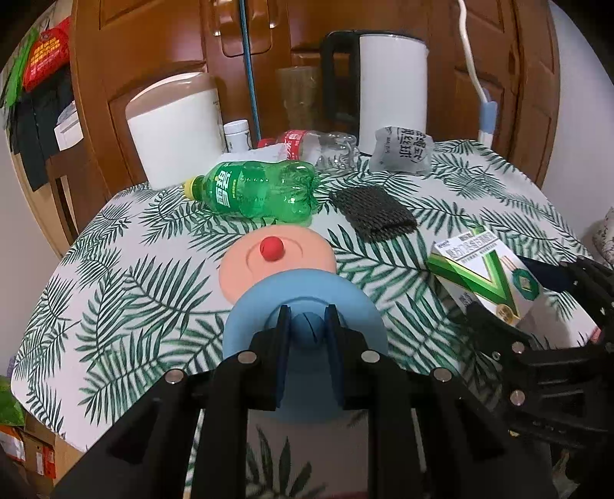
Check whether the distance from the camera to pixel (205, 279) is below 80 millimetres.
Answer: No
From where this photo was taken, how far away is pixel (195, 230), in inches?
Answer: 9.3 inches
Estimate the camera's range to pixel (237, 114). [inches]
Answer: 14.3 inches
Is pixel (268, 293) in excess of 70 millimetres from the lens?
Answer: Yes
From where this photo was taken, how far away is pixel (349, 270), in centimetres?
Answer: 17.8 centimetres
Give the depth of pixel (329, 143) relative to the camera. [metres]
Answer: 0.278 metres
